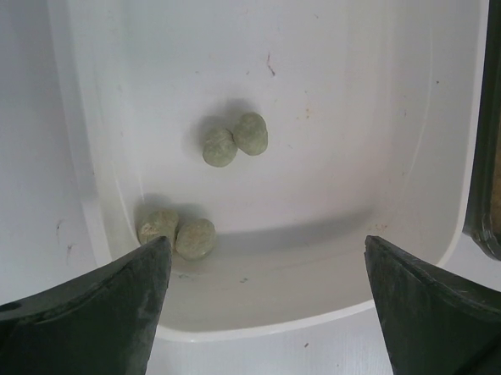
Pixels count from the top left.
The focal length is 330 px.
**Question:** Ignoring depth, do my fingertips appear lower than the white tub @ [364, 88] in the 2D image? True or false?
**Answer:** True

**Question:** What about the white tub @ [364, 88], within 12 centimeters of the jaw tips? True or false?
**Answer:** False

